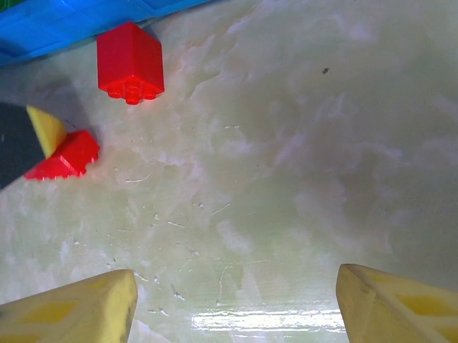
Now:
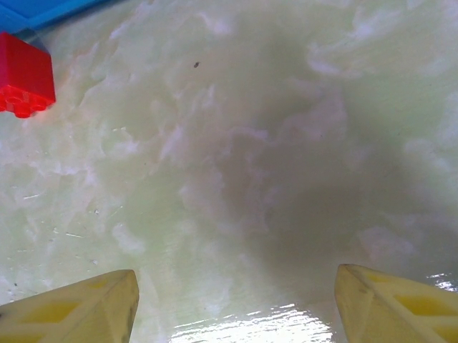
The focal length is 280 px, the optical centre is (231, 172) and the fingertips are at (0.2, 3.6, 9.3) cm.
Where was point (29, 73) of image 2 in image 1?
[147, 63]
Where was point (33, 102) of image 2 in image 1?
[145, 91]
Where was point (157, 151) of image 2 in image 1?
[273, 155]
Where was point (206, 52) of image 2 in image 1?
[338, 58]
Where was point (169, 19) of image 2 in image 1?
[296, 19]
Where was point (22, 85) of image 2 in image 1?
[141, 75]
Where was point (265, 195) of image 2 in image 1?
[392, 216]
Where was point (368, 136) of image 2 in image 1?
out of view
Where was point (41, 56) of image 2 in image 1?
[155, 45]
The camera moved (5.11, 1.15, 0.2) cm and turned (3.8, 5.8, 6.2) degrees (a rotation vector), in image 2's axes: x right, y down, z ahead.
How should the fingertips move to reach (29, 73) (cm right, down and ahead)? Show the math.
Match in image 1: (147, 63)
Lens distortion: small
Corrected for the turn = (147, 63) rotated by (-3.8, -5.8, -6.2) degrees = (107, 91)
Disparity in x = 107 - 29 = 78 px
Pixels from centre = 107 - 231 = -124 px
Depth = (focal length * move right - pixels from centre * move ahead) / disparity = (280 * 5.11 - (-124) * 0.2) / 78 = (1430.8 - (-24.8)) / 78 = 1455.6 / 78 = 18.7 cm
Right of the camera: about -13.7 cm
Down from the camera: about -6.6 cm
From the fingertips = (right, down, depth) - fingertips = (-13.7, -6.6, 18.7) - (0.2, 3.6, 9.3) = (-13.9, -10.2, 9.4) cm
Is that point where the fingertips would close? no
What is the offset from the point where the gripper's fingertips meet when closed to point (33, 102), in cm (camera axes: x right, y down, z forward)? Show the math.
Match in image 1: (145, 91)
Lens distortion: small
Corrected for the turn = (145, 91) rotated by (-3.8, -5.8, -6.2) degrees = (107, 120)
Disparity in x = 107 - 33 = 74 px
Pixels from centre = 107 - 231 = -124 px
Depth = (focal length * move right - pixels from centre * move ahead) / disparity = (280 * 5.11 - (-124) * 0.2) / 74 = (1430.8 - (-24.8)) / 74 = 1455.6 / 74 = 19.7 cm
Right of the camera: about -14.2 cm
Down from the camera: about -4.9 cm
From the fingertips = (right, down, depth) - fingertips = (-14.2, -4.9, 19.7) - (0.2, 3.6, 9.3) = (-14.4, -8.5, 10.4) cm
Is that point where the fingertips would close? no
